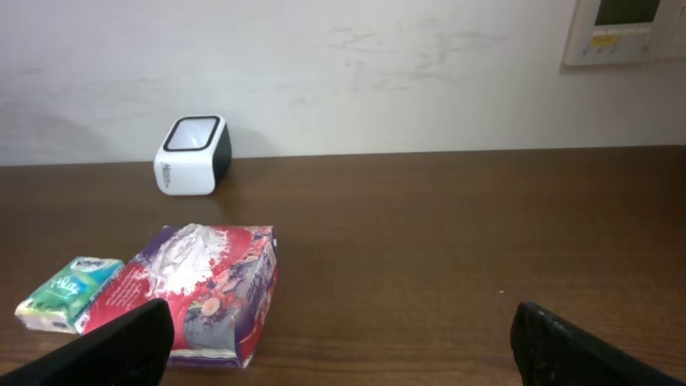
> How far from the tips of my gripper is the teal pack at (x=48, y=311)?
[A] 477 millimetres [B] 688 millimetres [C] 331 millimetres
[C]
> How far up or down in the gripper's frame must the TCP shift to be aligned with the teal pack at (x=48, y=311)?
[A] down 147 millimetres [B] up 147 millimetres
[A]
